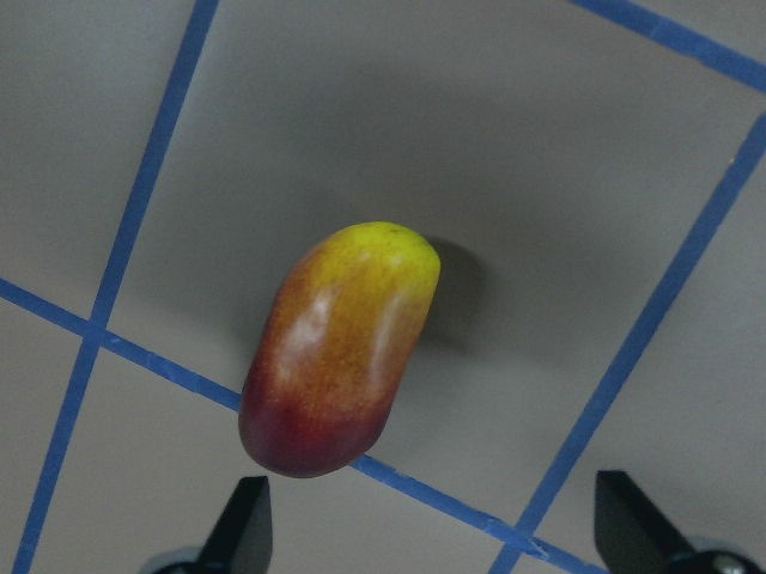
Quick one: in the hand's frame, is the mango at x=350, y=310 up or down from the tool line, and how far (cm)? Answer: 4.4 up
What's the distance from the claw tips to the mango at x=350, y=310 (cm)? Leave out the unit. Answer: 7.5
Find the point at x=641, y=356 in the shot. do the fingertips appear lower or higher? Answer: lower
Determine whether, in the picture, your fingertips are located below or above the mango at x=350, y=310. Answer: below
